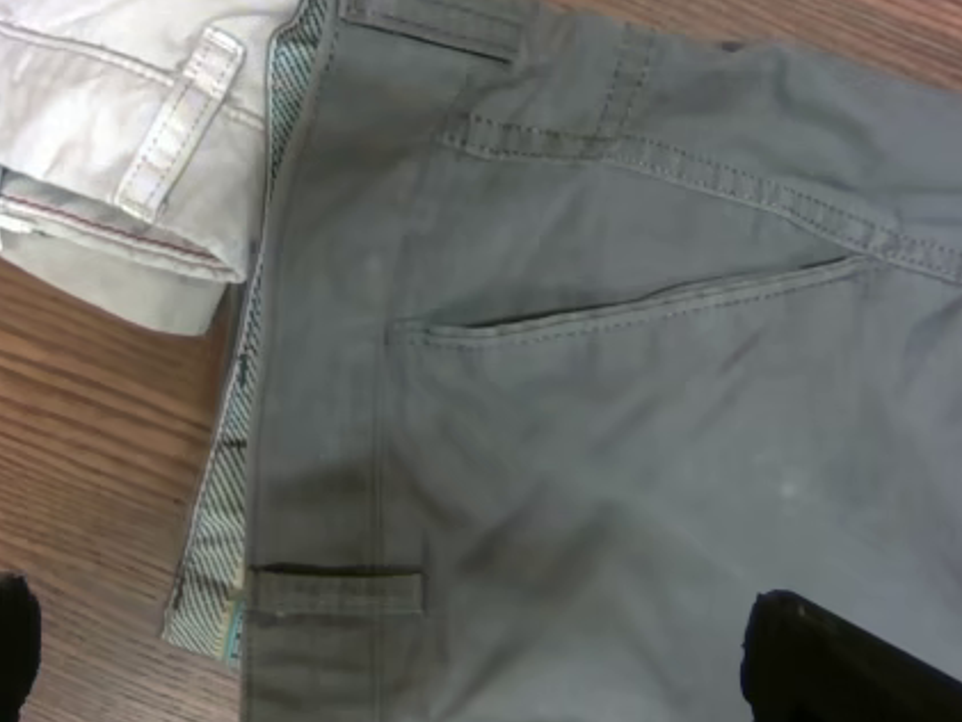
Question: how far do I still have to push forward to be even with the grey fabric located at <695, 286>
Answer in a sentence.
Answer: Depth-wise, along the approach, the grey fabric located at <695, 286> lies in front of the fingers by 16.1 centimeters.

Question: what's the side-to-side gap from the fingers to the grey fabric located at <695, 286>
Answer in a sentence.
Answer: The lateral move that lines the hand up with the grey fabric located at <695, 286> is 10.0 centimeters right.

